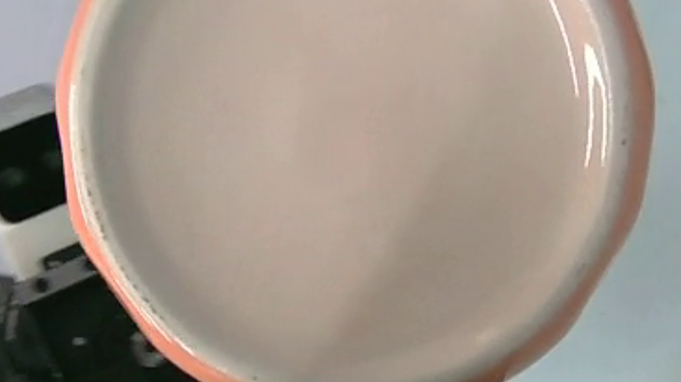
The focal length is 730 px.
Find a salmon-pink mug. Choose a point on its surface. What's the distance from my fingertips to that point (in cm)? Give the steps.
Where the fingertips would meet: at (332, 380), depth ≈ 14.9 cm
Salmon-pink mug: at (357, 78), depth ≈ 9.3 cm
Forward = object depth − fingertip depth = 9.3 − 14.9 = -5.6 cm
Right of the fingertips ≈ 0.4 cm
Down from the fingertips ≈ -4.5 cm
Distance = √(forward² + right² + down²) = √((-5.6)² + 0.4² + (-4.5)²) = 7.2 cm
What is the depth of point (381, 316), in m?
0.098
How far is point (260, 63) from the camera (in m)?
0.093
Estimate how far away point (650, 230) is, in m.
0.393
